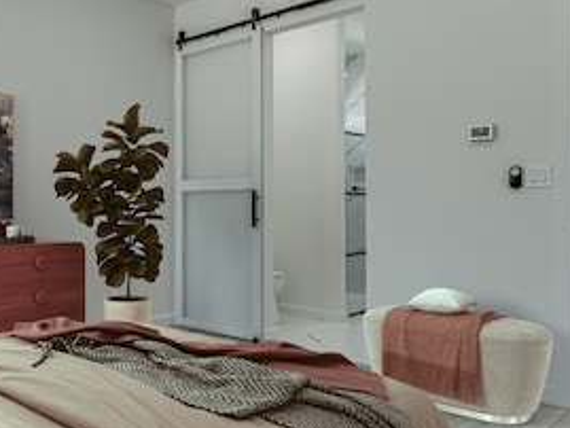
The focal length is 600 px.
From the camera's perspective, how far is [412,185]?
4018 millimetres

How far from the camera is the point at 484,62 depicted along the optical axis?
3.77 meters

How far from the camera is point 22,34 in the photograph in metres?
3.99

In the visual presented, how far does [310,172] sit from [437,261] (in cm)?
225

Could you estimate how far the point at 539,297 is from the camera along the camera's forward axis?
11.8ft

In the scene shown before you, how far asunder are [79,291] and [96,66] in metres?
1.83

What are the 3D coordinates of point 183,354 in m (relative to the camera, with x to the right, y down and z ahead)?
(-0.35, 0.47, 1.99)

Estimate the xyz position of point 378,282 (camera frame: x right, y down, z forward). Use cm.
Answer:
(56, 45, 417)

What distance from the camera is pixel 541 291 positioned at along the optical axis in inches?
142

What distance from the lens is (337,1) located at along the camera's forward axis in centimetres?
430

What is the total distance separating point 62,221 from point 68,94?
0.96 m

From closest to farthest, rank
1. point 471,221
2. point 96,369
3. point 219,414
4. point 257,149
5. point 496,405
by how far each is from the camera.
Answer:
point 219,414, point 96,369, point 496,405, point 471,221, point 257,149

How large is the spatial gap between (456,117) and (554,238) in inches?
33.7

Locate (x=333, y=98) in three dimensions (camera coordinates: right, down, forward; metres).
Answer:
(0.39, -1.07, 5.78)

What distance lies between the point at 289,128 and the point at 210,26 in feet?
4.65

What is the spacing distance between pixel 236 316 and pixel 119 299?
1.22 metres

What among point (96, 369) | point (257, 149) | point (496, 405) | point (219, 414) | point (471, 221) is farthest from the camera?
point (257, 149)

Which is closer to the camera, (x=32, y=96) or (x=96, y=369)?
(x=96, y=369)

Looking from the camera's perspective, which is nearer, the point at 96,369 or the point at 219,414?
the point at 219,414

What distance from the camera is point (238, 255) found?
4909mm

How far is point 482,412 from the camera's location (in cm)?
329

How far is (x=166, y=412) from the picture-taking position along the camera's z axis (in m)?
1.42
